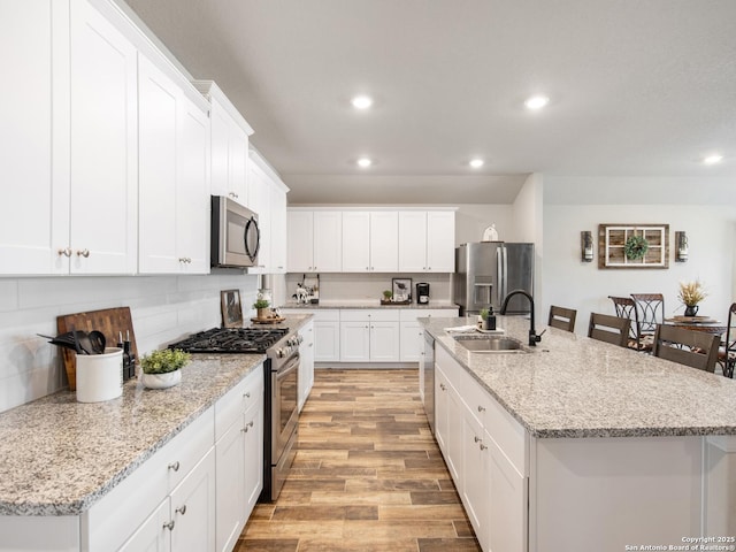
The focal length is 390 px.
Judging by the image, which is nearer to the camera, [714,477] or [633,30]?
[714,477]

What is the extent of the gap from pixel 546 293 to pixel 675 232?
2.32 meters

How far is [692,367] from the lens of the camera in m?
1.95

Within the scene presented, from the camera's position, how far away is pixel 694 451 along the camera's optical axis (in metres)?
1.21

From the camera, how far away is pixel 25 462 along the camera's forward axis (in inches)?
38.1

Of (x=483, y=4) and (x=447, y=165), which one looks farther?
(x=447, y=165)

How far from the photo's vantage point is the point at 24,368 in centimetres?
138

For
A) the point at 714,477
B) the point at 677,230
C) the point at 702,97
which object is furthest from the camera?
the point at 677,230

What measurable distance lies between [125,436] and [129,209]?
83 cm

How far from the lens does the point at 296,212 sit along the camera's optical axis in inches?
225

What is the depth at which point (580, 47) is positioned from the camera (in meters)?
2.35

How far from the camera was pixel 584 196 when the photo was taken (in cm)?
607

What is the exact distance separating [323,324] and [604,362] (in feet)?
13.0

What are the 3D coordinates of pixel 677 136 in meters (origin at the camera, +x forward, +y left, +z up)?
(3.97, -3.14, 1.42)

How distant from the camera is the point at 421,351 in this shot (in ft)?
12.8

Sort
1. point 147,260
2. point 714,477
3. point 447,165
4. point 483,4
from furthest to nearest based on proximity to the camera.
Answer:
1. point 447,165
2. point 483,4
3. point 147,260
4. point 714,477

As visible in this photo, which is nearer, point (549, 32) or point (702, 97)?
point (549, 32)

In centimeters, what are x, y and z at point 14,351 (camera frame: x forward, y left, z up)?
(134, 121, -26)

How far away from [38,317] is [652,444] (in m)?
2.14

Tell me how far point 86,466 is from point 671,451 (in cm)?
165

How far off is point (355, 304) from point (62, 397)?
4.63 m

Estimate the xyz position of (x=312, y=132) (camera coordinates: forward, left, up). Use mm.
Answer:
(3832, 546, 1401)

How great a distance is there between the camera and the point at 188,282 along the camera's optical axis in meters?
2.63
